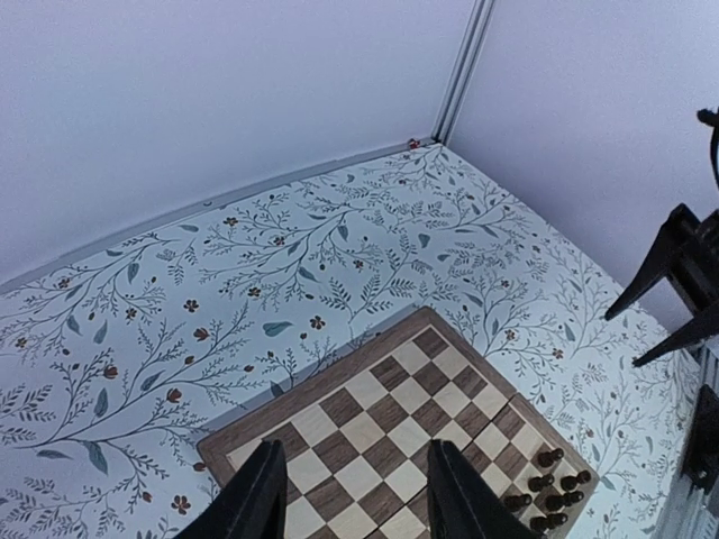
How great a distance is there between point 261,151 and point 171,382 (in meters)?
0.365

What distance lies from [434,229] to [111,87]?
47.7cm

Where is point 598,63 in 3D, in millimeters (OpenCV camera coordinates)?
(421, -349, 512)

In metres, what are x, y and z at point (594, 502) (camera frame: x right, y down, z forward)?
(0.263, 0.263, 0.309)

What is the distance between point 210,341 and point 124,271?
0.500 ft

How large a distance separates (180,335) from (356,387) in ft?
0.625

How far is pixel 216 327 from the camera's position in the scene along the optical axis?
38.6cm

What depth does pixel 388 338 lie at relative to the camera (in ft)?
1.278

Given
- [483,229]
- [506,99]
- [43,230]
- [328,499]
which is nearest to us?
[328,499]

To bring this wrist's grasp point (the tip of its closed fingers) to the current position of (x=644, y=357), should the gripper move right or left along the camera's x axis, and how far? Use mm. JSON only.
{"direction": "right", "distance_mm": 211}

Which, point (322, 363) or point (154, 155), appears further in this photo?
point (154, 155)

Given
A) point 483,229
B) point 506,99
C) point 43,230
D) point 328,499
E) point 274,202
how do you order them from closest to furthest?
point 328,499 < point 43,230 < point 274,202 < point 483,229 < point 506,99

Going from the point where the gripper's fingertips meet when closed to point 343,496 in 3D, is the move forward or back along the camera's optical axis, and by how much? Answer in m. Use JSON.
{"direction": "forward", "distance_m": 0.177}

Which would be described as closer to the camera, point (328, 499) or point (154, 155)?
point (328, 499)

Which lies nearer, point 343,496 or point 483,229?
point 343,496

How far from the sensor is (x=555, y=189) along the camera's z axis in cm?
67.9

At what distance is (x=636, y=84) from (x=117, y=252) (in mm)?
826

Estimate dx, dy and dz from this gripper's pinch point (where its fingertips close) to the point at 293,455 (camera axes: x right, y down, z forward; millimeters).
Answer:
(-52, 107, 195)

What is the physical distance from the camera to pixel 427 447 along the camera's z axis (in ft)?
1.027

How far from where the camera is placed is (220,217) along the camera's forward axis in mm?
500

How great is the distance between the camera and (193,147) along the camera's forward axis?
18.43 inches

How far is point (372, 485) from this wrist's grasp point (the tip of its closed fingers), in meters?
0.230

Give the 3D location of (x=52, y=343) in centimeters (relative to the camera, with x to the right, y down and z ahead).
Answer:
(-33.0, 8.6, 31.9)

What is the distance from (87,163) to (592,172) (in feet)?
2.612

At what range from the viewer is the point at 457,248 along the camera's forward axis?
550 mm

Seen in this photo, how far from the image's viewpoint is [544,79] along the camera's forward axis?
605 mm

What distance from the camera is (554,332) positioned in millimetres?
473
